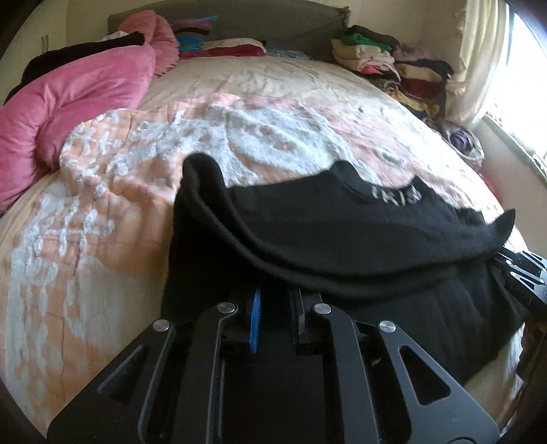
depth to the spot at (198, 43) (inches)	40.4
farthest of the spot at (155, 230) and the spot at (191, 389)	spot at (155, 230)
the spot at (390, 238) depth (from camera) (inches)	6.1
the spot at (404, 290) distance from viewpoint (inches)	4.9
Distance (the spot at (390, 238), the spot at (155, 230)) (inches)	7.5
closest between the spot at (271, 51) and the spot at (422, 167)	spot at (422, 167)
